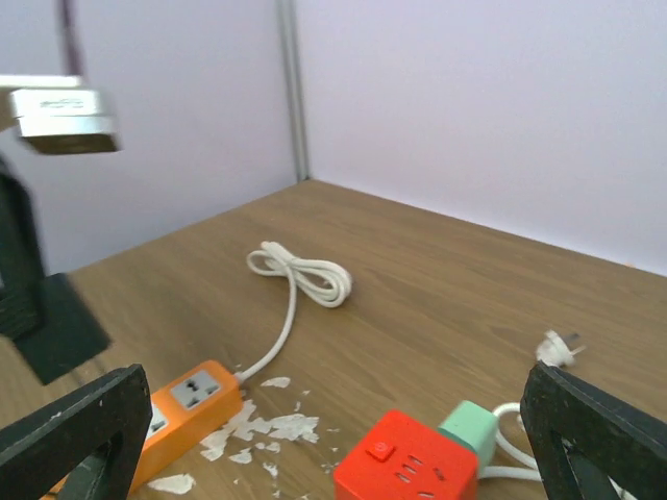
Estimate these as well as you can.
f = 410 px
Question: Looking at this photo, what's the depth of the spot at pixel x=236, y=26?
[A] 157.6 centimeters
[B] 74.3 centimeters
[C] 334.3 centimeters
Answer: B

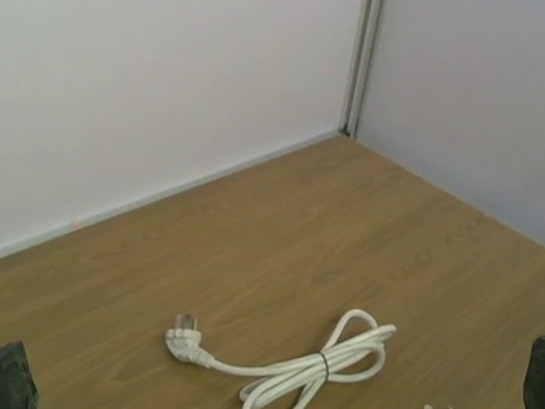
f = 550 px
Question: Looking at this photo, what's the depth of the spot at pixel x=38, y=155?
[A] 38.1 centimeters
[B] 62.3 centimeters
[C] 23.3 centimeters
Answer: B

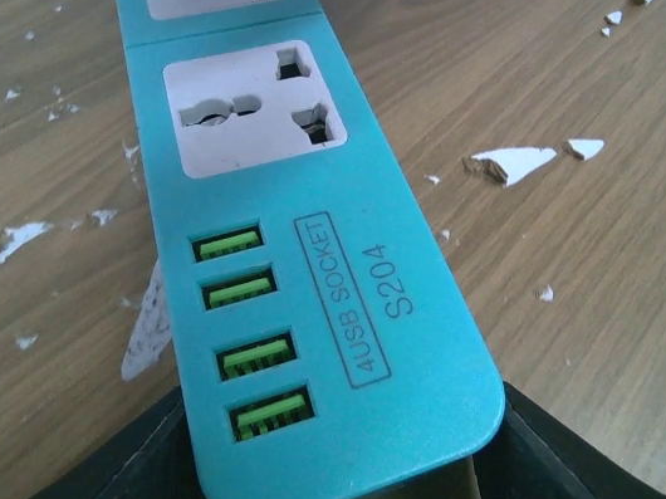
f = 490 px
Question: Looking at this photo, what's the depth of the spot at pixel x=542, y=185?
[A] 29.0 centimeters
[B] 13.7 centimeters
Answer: B

